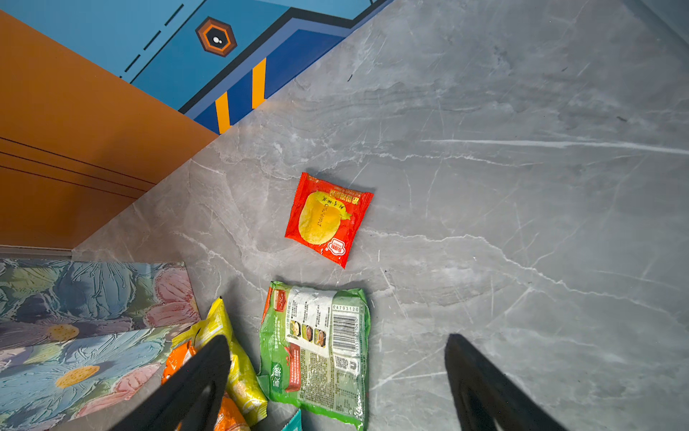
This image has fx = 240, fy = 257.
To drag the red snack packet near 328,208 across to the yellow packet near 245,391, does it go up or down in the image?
down
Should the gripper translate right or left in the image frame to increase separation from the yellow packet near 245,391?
right
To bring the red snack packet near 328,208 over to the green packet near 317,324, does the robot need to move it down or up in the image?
down
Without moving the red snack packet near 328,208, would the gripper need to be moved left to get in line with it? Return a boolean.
true
